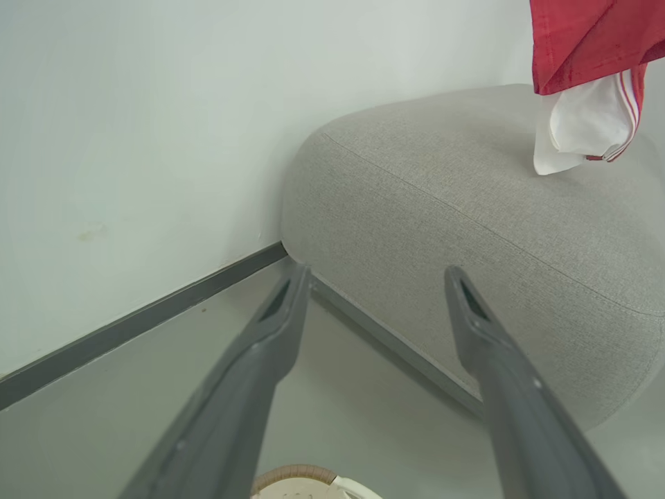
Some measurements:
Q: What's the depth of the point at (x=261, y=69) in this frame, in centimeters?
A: Maybe 46.9 centimeters.
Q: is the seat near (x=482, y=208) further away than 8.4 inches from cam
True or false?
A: true
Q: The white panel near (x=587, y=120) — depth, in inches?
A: Approximately 13.8 inches.
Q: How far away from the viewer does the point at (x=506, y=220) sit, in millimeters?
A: Depth: 377 millimeters.
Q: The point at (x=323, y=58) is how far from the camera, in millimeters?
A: 530 millimeters, roughly.
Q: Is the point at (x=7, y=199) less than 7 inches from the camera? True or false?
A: false
